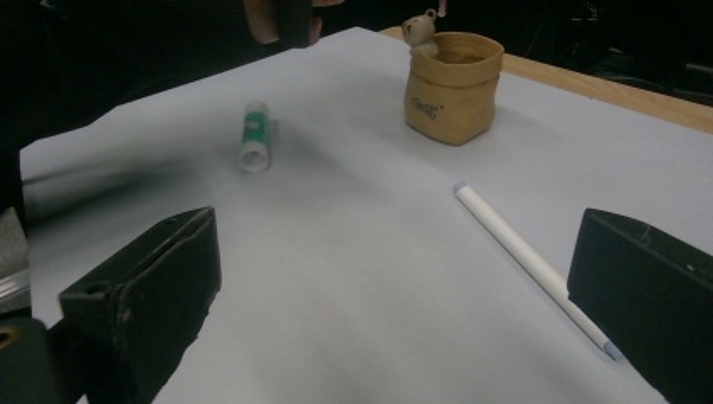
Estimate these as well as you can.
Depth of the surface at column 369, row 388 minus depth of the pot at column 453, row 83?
-11.1 cm.
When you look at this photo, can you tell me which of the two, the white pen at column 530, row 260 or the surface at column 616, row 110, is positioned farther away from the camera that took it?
The surface at column 616, row 110.
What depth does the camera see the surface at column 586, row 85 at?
44.0 cm.
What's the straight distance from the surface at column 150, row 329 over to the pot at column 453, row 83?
28.4 cm.
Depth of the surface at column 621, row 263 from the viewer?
7.4 cm.
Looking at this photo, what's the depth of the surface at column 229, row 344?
21.0 cm.
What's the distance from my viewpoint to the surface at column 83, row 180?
35.1 cm.
